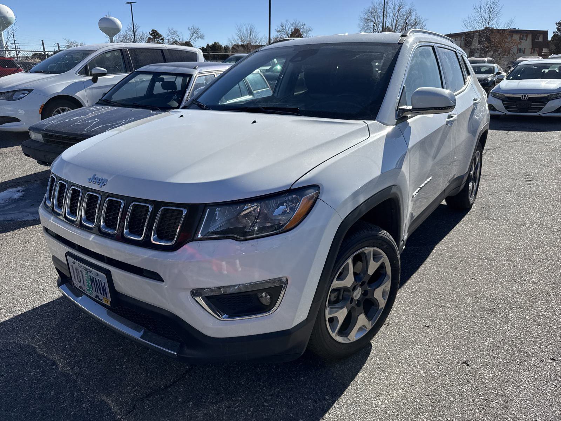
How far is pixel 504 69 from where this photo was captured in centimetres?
3919

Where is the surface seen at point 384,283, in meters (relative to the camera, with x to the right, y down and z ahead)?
(0.61, 0.43, 2.56)

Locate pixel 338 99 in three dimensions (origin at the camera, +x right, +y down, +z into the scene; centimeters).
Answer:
(38, -73, 288)

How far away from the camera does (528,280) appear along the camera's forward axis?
3.40 m

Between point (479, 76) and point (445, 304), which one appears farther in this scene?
point (479, 76)

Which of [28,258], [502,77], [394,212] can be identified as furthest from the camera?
[502,77]

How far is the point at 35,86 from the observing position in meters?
7.88

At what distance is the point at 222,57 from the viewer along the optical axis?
37.7 metres

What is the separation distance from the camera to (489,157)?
24.7 ft

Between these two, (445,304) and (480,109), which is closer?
(445,304)

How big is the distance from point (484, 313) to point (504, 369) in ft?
1.94

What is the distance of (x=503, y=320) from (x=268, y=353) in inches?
70.1

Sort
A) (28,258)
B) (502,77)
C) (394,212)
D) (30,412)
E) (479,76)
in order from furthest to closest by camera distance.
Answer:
(479,76) → (502,77) → (28,258) → (394,212) → (30,412)

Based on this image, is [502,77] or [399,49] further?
[502,77]

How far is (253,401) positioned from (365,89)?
2007mm

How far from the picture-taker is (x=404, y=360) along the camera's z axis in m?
2.52

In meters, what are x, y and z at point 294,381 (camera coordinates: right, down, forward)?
(0.08, 0.93, 2.36)

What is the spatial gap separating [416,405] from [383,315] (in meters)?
0.55

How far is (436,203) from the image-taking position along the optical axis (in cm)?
359

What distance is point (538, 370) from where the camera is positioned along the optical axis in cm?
241

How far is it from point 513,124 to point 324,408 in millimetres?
11329

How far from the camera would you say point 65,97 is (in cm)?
801

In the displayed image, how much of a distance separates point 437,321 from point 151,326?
1.86m
